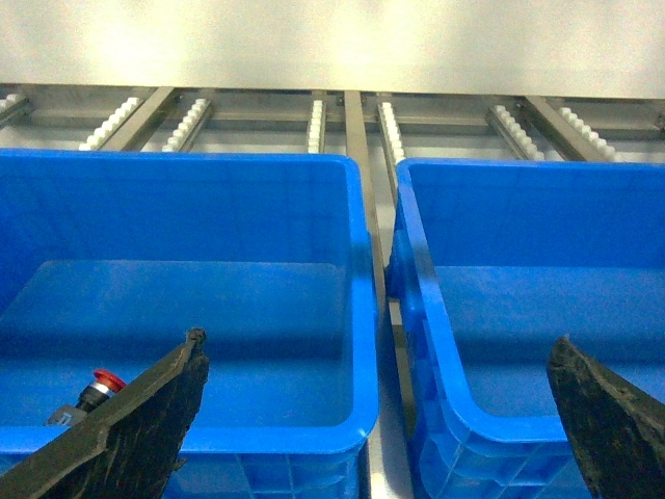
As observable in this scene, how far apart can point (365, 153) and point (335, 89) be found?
33.5cm

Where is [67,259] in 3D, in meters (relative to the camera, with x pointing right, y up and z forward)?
(-0.361, 0.002, 0.550)

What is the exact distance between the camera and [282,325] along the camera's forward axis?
48.7 centimetres

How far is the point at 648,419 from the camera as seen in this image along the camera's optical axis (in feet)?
0.239

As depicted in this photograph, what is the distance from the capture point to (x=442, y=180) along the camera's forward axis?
1.550ft

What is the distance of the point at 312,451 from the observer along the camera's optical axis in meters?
0.224

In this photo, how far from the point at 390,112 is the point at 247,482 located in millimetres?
882

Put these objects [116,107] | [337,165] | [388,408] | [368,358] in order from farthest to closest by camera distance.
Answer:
[116,107] > [337,165] > [388,408] > [368,358]

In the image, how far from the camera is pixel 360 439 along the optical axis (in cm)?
22.9

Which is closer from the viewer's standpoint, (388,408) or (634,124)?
(388,408)

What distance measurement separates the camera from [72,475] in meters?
0.061

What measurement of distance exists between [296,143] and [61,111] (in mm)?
588

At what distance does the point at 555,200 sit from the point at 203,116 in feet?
2.617

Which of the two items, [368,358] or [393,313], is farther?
[393,313]

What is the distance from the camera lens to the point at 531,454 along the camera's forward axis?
24.9 cm

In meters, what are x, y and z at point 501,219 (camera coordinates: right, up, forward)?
(0.199, 0.050, 0.512)

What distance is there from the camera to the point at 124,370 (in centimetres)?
44.6

